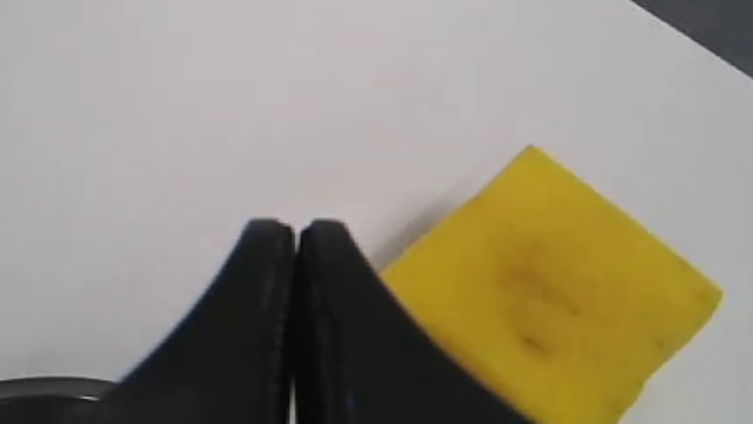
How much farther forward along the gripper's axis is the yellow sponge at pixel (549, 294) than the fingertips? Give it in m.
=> Approximately 0.225m.
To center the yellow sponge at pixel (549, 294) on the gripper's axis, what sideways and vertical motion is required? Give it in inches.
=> It's 4.5in right and 5.7in down in the gripper's frame.
